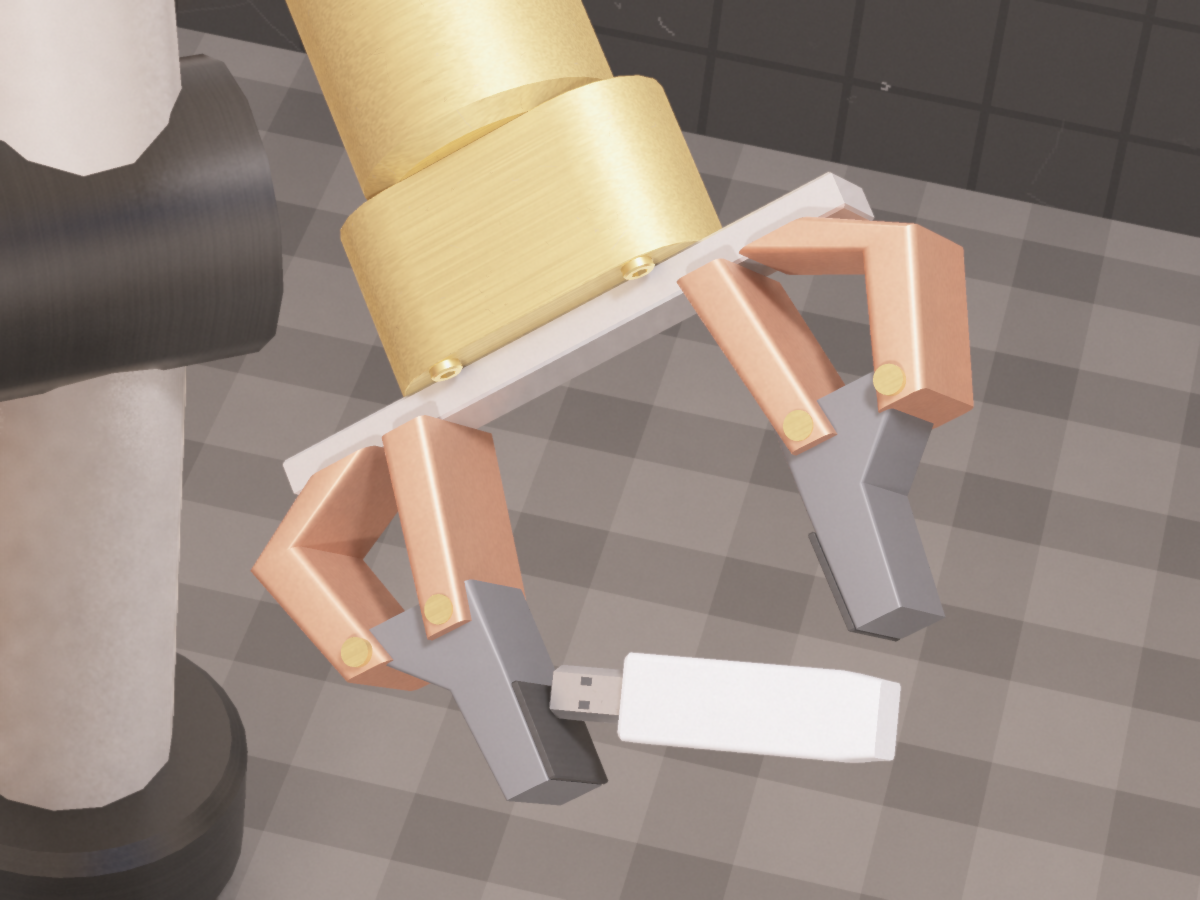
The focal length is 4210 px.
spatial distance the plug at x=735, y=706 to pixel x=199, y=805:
39.2 centimeters
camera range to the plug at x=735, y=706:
61.5 centimeters
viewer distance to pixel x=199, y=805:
98.7 centimeters
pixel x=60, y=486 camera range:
91.9 centimeters
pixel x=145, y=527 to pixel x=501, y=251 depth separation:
30.9 centimeters
